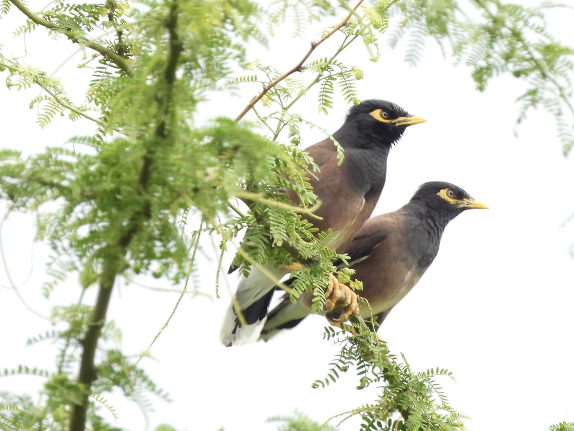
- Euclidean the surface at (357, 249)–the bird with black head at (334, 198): 11cm
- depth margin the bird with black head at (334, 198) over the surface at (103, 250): 31cm
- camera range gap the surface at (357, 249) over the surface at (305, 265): 25cm
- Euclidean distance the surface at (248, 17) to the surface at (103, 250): 11cm
